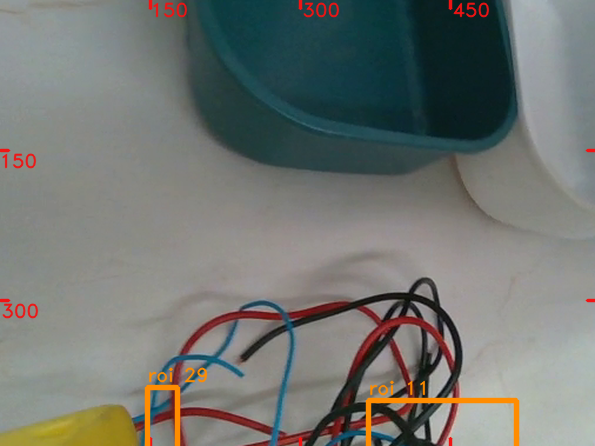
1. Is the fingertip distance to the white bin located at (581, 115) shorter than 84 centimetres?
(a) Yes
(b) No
(a)
